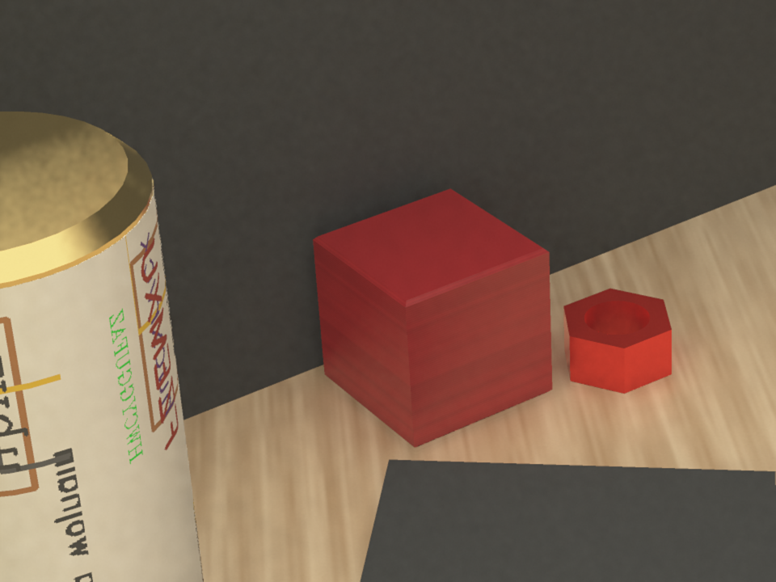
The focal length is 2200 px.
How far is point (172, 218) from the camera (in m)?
0.525
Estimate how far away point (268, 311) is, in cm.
55.3
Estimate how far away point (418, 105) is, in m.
0.553
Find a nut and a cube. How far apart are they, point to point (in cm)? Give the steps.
Nut: pixel (617, 340), depth ≈ 54.6 cm
Cube: pixel (434, 315), depth ≈ 51.9 cm
Difference across the image ≈ 4.7 cm
Depth difference = 54.6 - 51.9 = 2.7 cm
Straight-line distance = √(difference across the image² + depth difference²) = √(4.7² + 2.7²) = 5.4 cm
